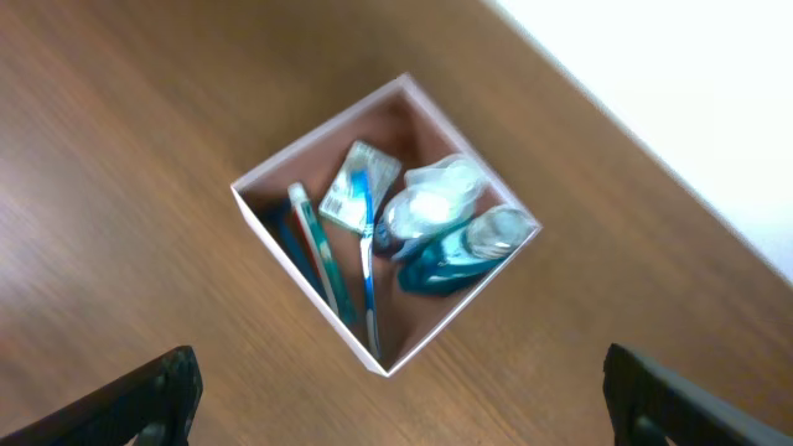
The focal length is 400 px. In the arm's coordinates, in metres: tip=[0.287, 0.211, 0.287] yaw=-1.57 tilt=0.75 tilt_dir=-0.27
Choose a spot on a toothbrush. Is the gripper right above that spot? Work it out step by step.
Toothbrush: at (362, 192)
Spot straight below the gripper: (318, 346)
Gap right in the image ≈ 0.033 m
Gap up in the image ≈ 0.145 m
Image right, in the arm's axes = (cos(yaw), sin(yaw)) = (cos(-1.57), sin(-1.57)) = (0.001, -1.000)
Image up, in the arm's axes = (-sin(yaw), cos(yaw)) = (1.000, 0.001)
Move = gap right · image right + gap up · image up = 0.033 · (0.001, -1.000) + 0.145 · (1.000, 0.001) = (0.145, -0.033) m
New position = tip + move = (0.287, 0.211) + (0.145, -0.033) = (0.432, 0.178) m
Distance to move = √(0.145² + (-0.033)²) = 0.149 m
Lined up (within 0.02 m)? 0.149 ≥ 0.02, so no
